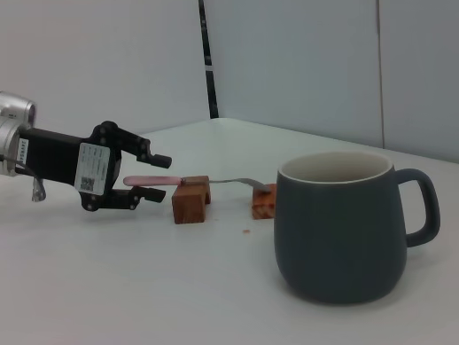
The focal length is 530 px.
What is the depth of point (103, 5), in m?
0.886
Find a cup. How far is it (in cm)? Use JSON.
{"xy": [343, 242], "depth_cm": 35.1}
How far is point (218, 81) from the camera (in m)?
1.022
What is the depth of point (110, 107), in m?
0.922
